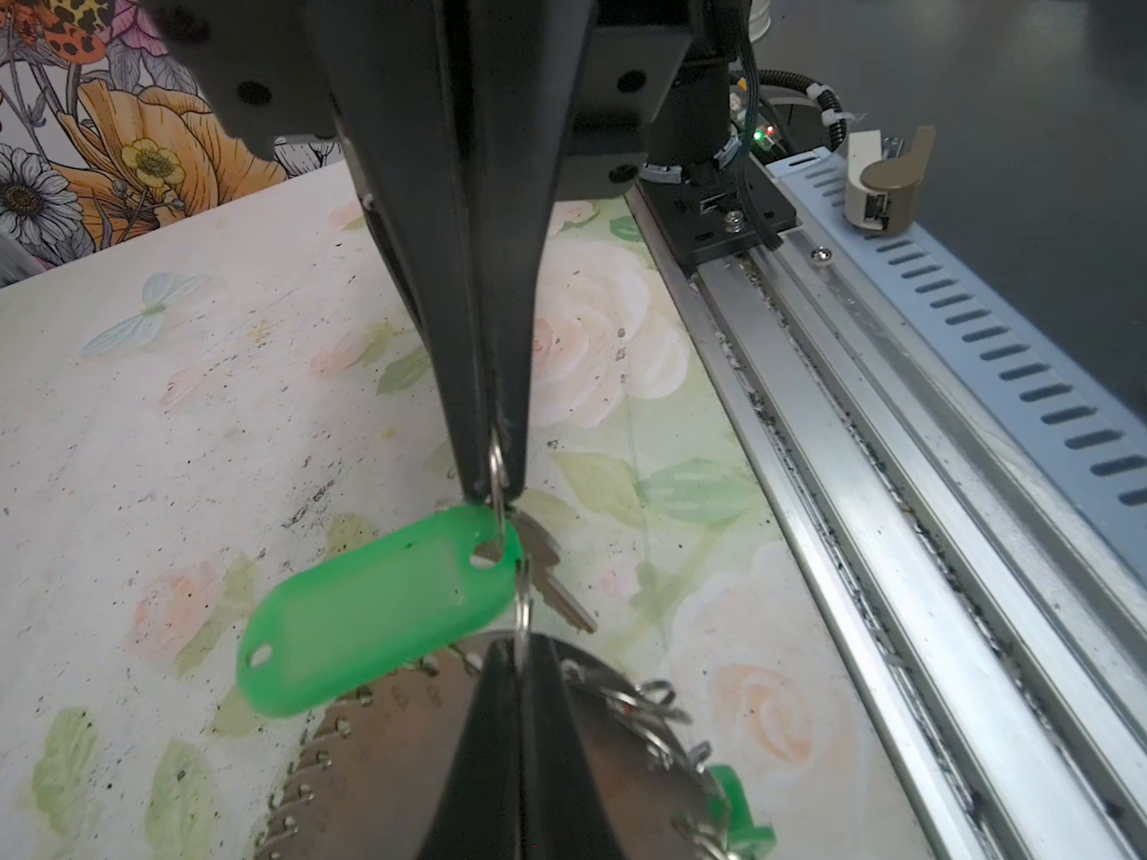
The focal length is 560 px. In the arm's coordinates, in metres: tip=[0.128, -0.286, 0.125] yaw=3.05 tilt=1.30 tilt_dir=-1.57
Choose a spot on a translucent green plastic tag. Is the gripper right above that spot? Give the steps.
Translucent green plastic tag: at (377, 607)
Where the gripper would land: (639, 817)
Gap right in the image ≈ -0.018 m
Gap up in the image ≈ 0.007 m
Image right, in the arm's axes = (cos(yaw), sin(yaw)) = (cos(3.05), sin(3.05)) = (-0.996, 0.091)
Image up, in the arm's axes = (-sin(yaw), cos(yaw)) = (-0.091, -0.996)
Move = gap right * image right + gap up * image up = -0.018 * (-0.996, 0.091) + 0.007 * (-0.091, -0.996) = (0.017, -0.009) m
New position = tip + move = (0.128, -0.286) + (0.017, -0.009) = (0.145, -0.295) m
Distance to move = sqrt(0.017^2 + (-0.009)^2) = 0.019 m
Lined up (within 0.02 m)? 0.019 < 0.02, so yes
